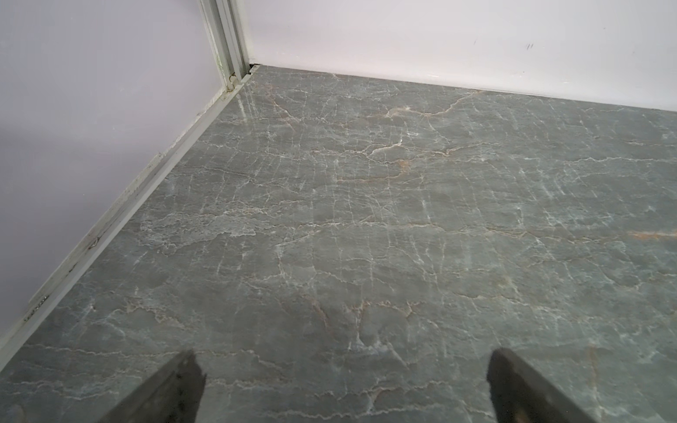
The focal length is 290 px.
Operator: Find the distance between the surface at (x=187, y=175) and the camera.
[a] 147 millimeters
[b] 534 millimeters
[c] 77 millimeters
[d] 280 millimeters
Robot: [d] 280 millimeters
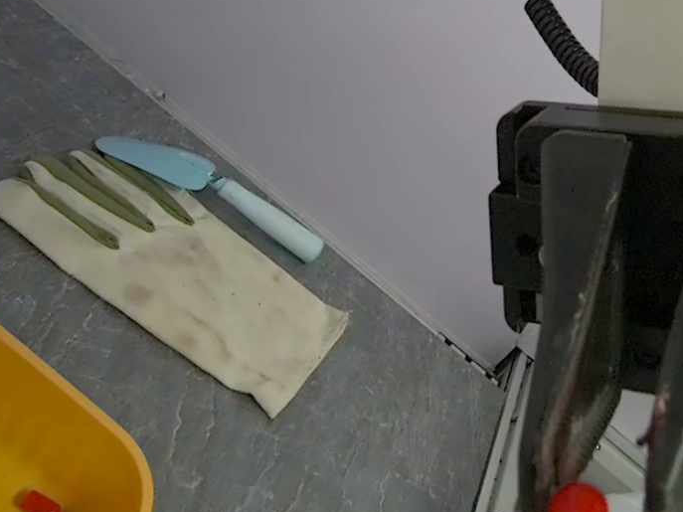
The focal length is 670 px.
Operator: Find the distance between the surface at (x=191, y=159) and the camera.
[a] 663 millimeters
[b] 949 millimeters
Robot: [a] 663 millimeters
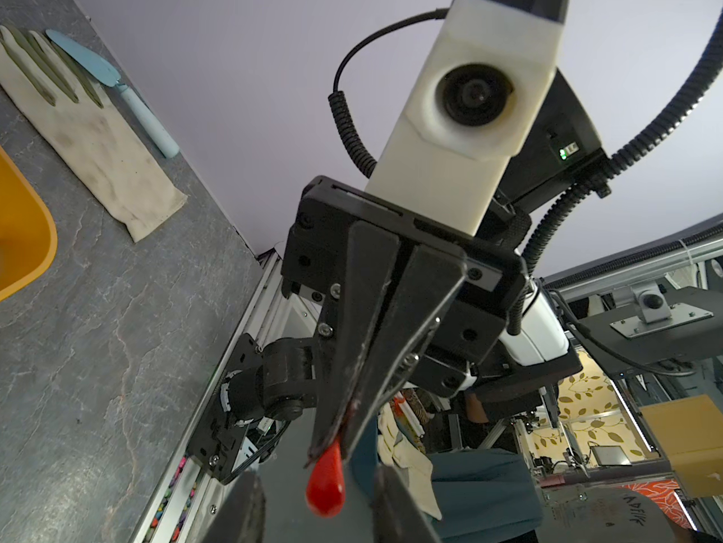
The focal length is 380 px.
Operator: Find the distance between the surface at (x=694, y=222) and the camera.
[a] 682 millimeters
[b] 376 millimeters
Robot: [a] 682 millimeters
